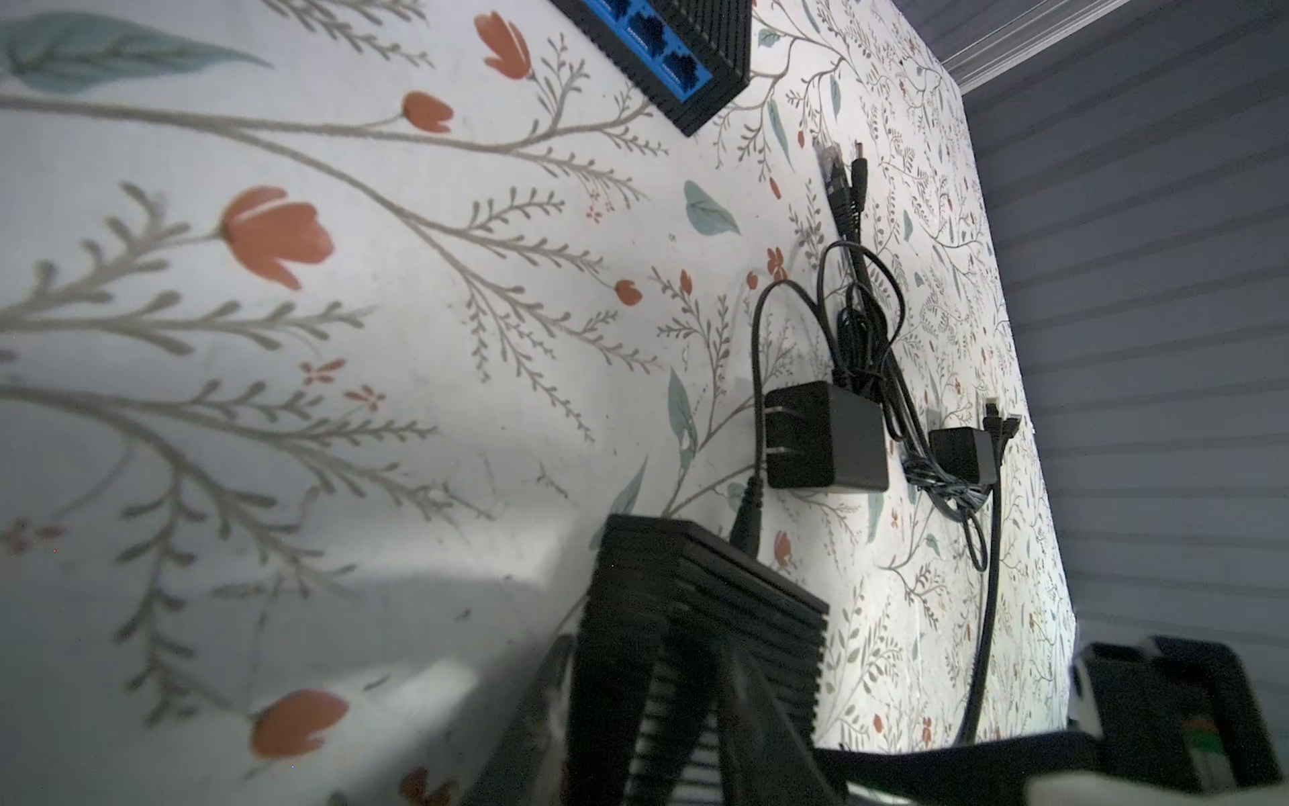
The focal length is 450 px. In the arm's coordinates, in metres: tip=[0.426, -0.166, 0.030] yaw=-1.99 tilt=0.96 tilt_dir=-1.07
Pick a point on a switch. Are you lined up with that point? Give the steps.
Switch: pixel (703, 593)
Spot straight below the gripper: (641, 664)
Offset right in the picture ≈ 0.010 m
Offset up in the picture ≈ 0.013 m
Picture right, in the arm's axes = (cos(yaw), sin(yaw)) = (cos(-1.99), sin(-1.99)) = (-0.407, -0.913)
Picture up, in the arm's axes = (-sin(yaw), cos(yaw)) = (0.913, -0.407)
Move = offset right · picture right + offset up · picture up = 0.010 · (-0.407, -0.913) + 0.013 · (0.913, -0.407) = (0.008, -0.014) m
Target = tip + move = (0.426, -0.166) + (0.008, -0.014) = (0.434, -0.180) m
Length of the move = √(0.008² + (-0.014)²) = 0.016 m
Lined up (within 0.02 m)? 0.016 < 0.02, so yes
